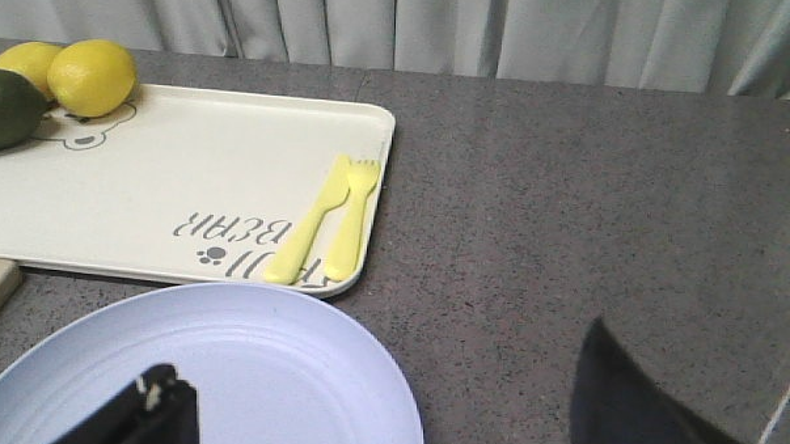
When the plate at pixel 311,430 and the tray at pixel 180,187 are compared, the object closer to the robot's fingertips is the plate.
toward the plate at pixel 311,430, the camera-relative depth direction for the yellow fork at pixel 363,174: closer
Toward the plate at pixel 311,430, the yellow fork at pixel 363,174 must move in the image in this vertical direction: down.
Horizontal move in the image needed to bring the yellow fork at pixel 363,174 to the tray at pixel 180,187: left.
